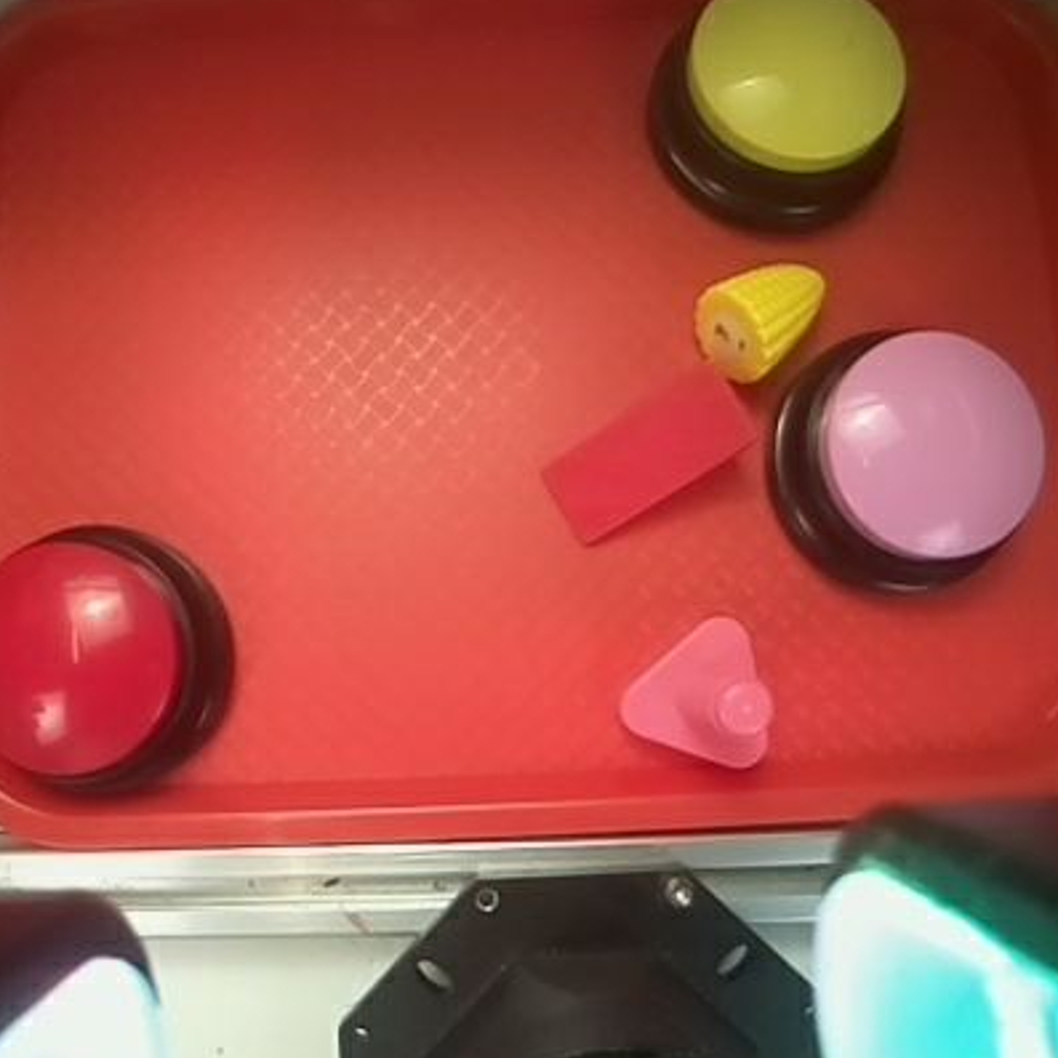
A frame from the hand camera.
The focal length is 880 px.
| the red tray seen at x=305, y=275 / the pink-topped button seen at x=923, y=454 distance (mm) | 215 |
| the small flat red block measured length (mm) | 67 |
| width of the small flat red block (mm) | 32 |
| width (the yellow toy corn) (mm) | 42 |
| est. distance the small flat red block seen at x=648, y=459 to the yellow-topped button seen at x=790, y=89 (mm) | 130 |
